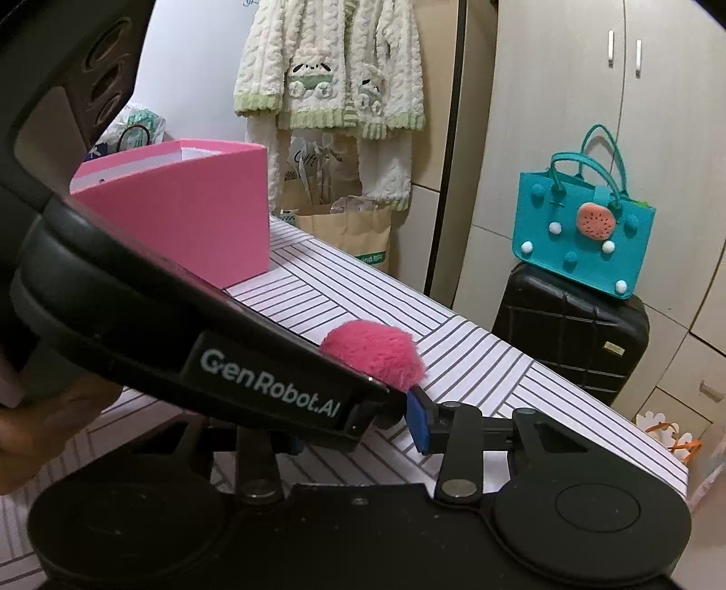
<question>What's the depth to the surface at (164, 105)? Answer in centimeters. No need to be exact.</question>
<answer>100 cm, roughly.</answer>
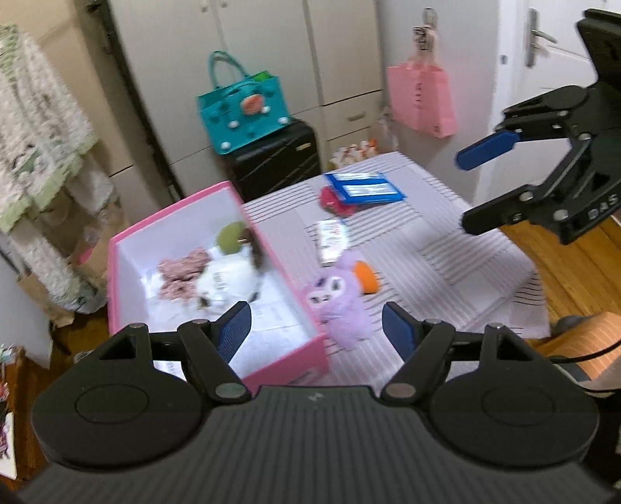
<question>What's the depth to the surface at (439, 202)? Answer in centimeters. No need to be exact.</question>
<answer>48 cm, roughly.</answer>
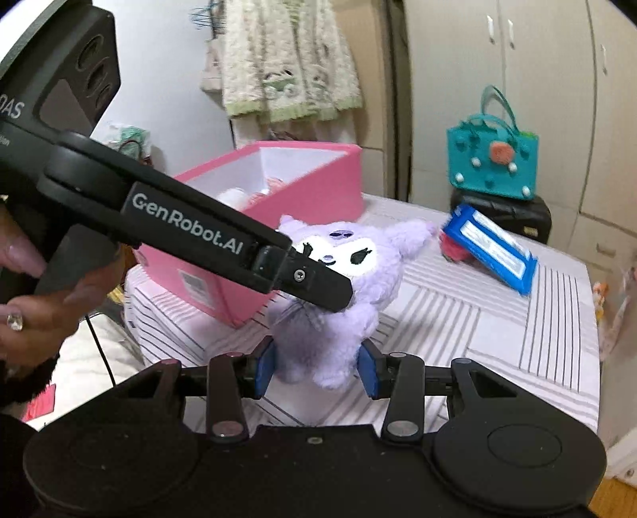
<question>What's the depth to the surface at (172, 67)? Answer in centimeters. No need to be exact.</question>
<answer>107 cm, roughly.</answer>
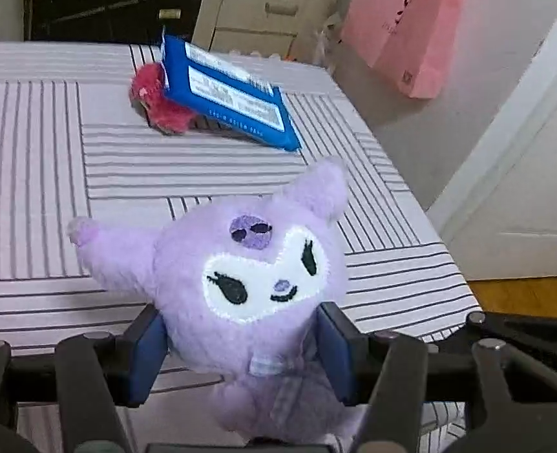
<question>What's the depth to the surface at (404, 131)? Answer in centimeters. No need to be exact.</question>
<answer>109 cm, roughly.</answer>
